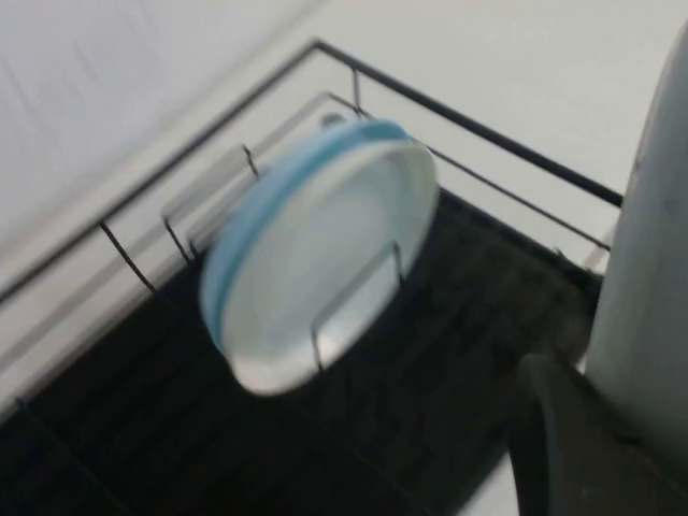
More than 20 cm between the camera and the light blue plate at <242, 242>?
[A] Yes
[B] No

A

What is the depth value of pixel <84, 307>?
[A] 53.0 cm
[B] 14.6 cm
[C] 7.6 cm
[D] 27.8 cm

A

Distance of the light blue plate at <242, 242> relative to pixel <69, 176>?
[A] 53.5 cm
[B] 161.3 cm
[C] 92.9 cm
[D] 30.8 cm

D

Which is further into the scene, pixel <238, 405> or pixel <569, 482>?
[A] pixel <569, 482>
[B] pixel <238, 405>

B

